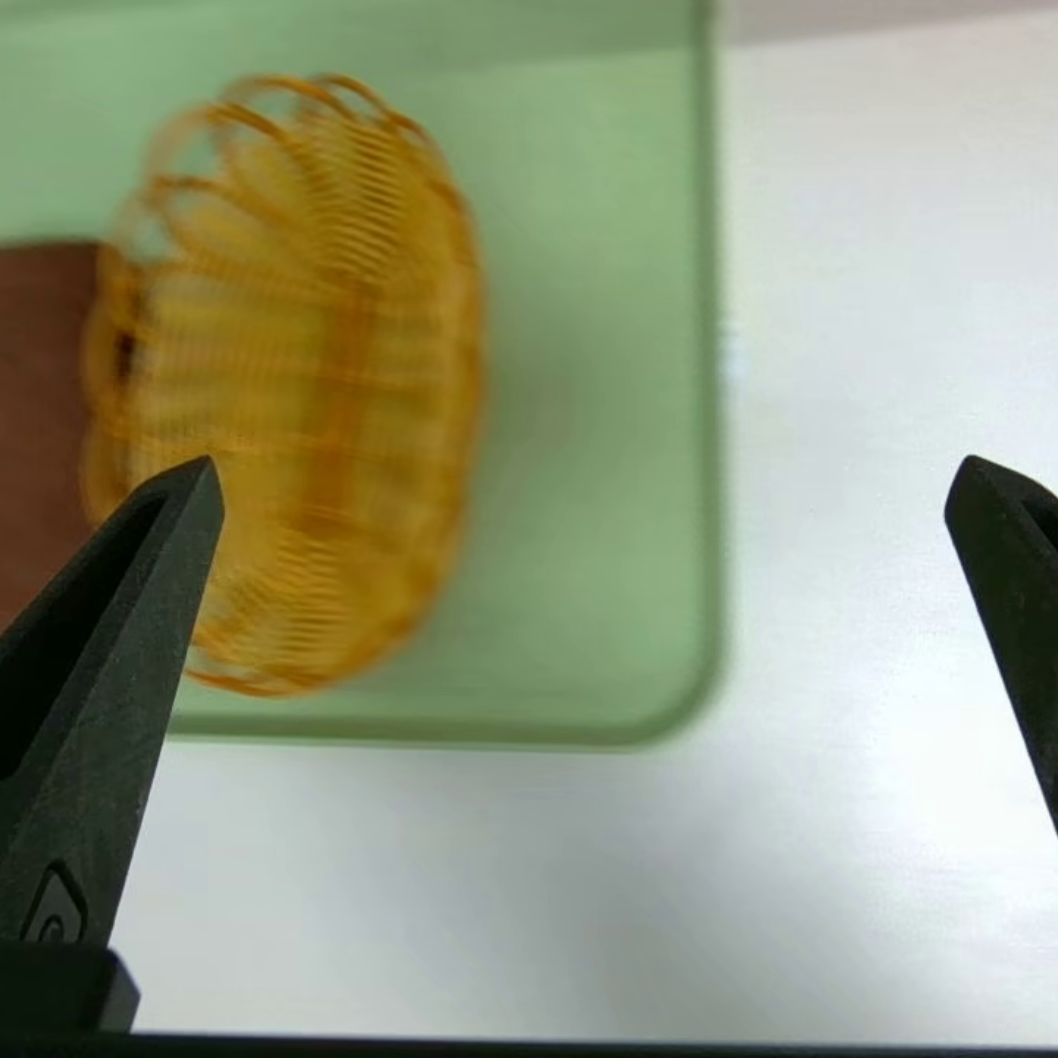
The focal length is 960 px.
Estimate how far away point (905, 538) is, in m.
0.298
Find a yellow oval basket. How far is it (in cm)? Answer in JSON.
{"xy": [284, 335], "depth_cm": 30.9}
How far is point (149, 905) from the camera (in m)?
0.352
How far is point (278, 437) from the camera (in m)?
0.312
